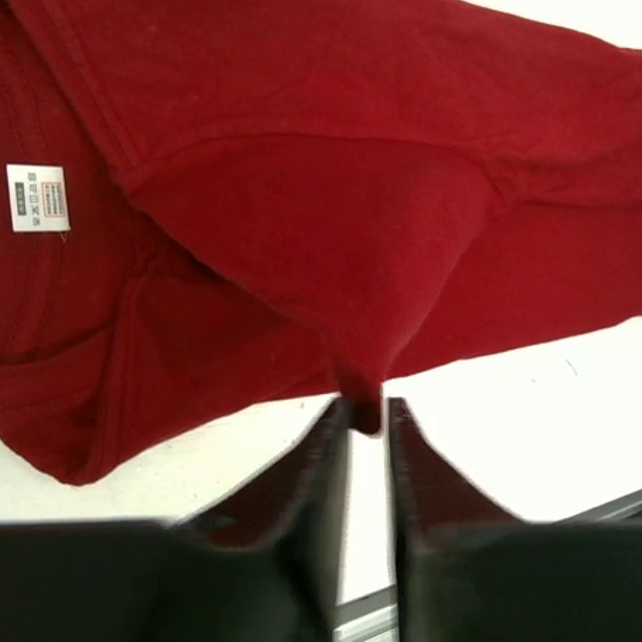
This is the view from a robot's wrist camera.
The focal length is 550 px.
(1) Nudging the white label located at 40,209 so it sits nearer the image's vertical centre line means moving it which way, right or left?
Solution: right
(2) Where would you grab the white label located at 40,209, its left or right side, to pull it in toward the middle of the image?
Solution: right
